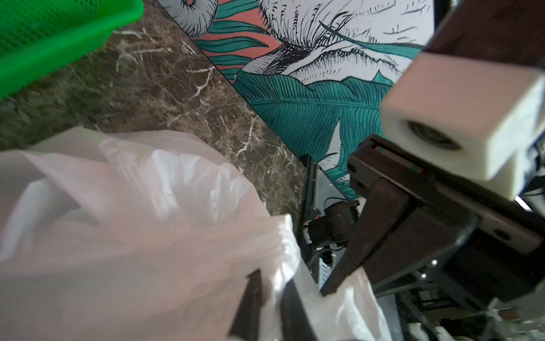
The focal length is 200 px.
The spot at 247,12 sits 54.4 cm from the camera.
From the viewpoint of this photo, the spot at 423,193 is 11.4 cm away.
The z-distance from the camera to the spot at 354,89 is 59.2 cm.
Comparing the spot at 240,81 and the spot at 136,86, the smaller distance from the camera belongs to the spot at 136,86.
